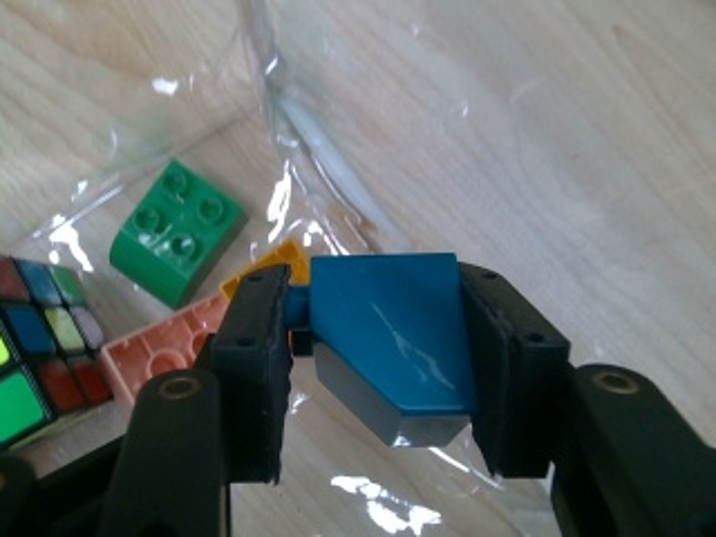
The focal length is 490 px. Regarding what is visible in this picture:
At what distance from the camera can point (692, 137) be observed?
0.695 ft

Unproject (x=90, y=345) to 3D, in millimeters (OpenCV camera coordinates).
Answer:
(-93, 27, 164)

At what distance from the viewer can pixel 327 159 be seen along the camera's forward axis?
19.6cm

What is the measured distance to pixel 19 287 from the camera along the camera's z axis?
141 millimetres

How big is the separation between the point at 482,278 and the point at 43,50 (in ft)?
0.67

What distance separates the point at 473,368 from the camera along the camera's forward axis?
0.294 ft

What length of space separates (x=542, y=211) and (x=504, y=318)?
136mm

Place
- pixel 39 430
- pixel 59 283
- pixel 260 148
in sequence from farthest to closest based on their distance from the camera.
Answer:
pixel 260 148, pixel 59 283, pixel 39 430

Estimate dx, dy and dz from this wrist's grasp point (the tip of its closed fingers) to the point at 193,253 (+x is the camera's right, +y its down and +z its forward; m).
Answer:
(-0.060, -0.012, 0.055)

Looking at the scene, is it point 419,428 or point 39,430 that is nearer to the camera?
point 419,428

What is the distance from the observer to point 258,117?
0.20 meters

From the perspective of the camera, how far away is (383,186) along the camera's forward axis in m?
0.20

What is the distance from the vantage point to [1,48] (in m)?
0.19

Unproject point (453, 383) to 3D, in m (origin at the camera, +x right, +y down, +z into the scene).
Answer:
(0.017, 0.021, 0.088)

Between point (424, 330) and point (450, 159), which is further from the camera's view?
point (450, 159)

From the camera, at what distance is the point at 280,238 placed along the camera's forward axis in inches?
7.56

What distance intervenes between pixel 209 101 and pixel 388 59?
0.08m

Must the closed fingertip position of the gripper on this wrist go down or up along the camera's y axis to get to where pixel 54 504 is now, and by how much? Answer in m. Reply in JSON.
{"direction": "down", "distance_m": 0.024}

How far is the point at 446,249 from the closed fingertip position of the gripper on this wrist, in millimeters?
93

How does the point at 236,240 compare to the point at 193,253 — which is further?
the point at 236,240

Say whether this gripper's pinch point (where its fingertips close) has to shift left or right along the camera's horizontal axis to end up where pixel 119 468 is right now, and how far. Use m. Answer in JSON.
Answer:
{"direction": "left", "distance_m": 0.029}

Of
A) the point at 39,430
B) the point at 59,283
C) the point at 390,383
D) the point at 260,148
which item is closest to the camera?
the point at 390,383

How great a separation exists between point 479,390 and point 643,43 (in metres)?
0.20

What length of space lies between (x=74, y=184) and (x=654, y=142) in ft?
0.78

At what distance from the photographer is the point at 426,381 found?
89mm

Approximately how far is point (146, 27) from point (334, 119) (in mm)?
88

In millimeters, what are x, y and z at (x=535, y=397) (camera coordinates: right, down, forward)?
(27, 20, 76)
